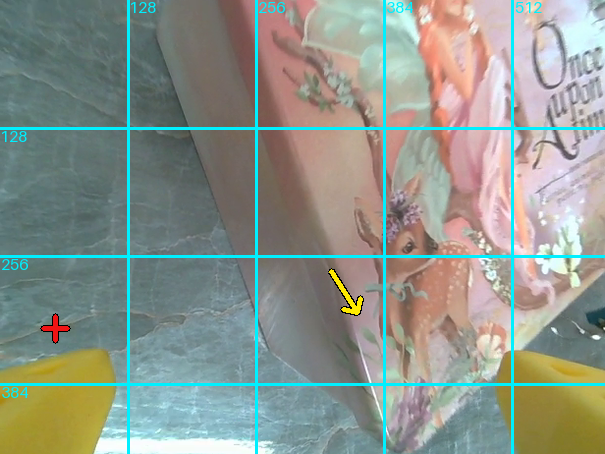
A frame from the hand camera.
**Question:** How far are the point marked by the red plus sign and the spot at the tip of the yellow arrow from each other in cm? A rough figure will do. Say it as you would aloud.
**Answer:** Twelve centimetres

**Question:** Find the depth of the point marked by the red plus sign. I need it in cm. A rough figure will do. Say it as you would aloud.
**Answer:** Fifteen centimetres

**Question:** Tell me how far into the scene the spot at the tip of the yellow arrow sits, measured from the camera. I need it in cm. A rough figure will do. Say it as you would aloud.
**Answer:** Eleven centimetres

